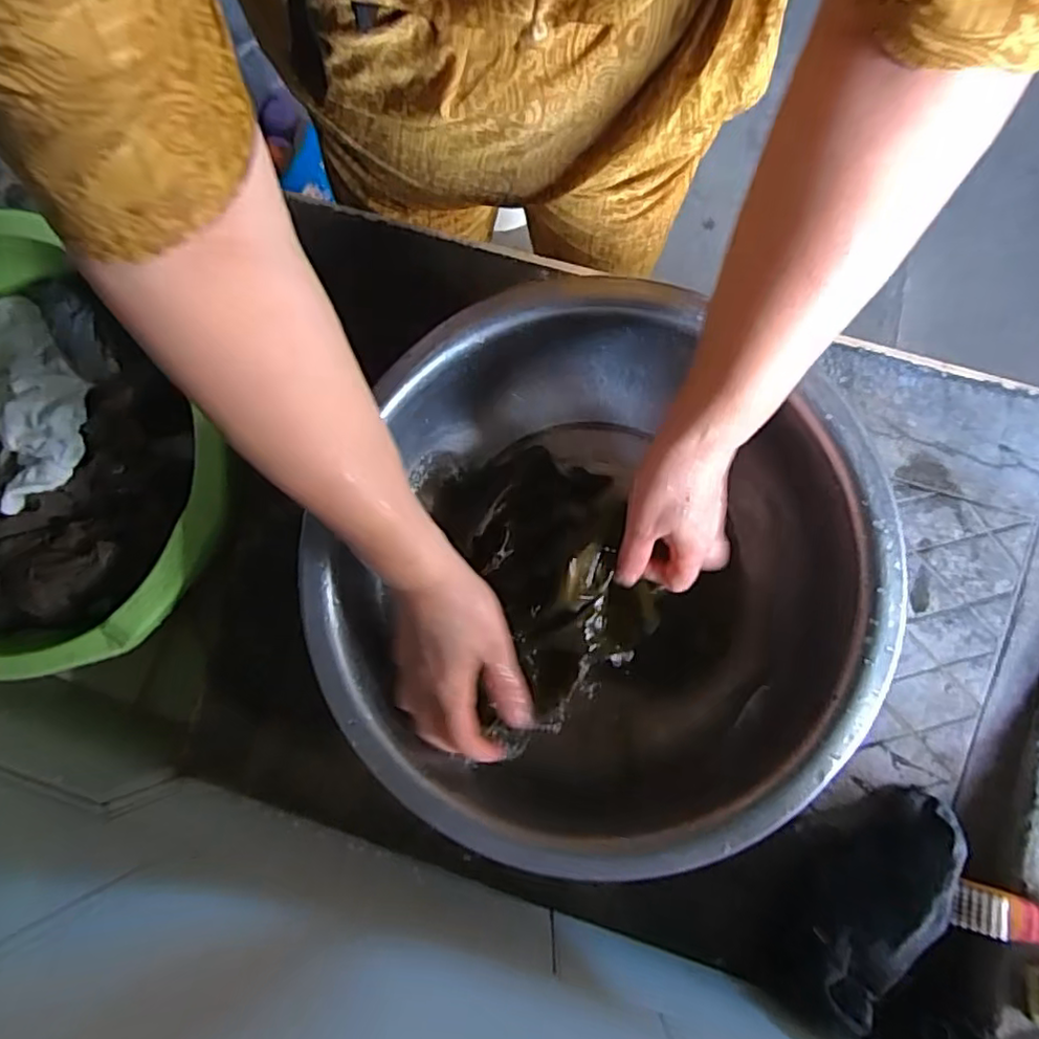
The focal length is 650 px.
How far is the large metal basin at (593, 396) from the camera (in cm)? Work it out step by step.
Edges: (296, 578), (905, 578)
Real span ≈ 43.0 cm
Span in pixels = 905 - 296 = 609 px
Distance = focal length * real span / span in pixels = 650 * 43.0 / 609 = 45.9 cm
